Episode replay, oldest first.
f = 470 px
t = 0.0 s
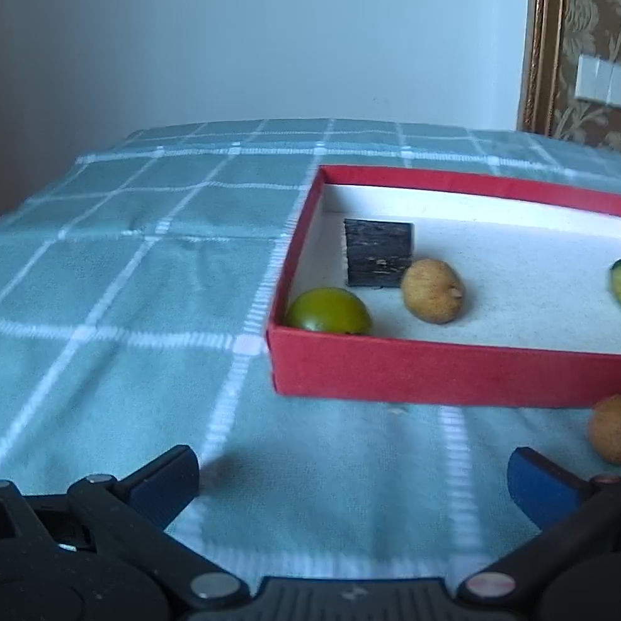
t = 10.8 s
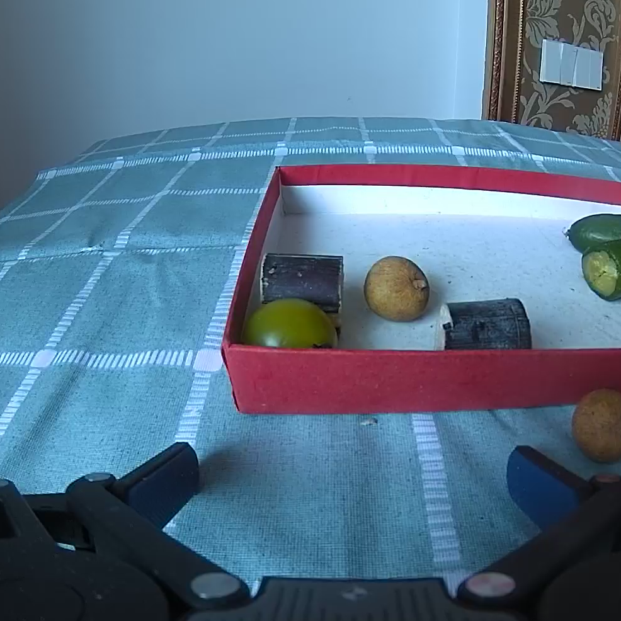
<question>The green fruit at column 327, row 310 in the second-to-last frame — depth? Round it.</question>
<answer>18 centimeters, roughly.</answer>
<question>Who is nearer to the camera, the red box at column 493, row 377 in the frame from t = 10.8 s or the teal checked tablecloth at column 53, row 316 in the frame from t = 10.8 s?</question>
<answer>That would be the red box.</answer>
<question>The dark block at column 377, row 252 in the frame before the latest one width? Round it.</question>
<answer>I'd put it at 3 centimeters.</answer>
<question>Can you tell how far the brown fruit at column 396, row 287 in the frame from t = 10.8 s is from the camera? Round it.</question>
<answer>I'd estimate 20 centimeters.</answer>
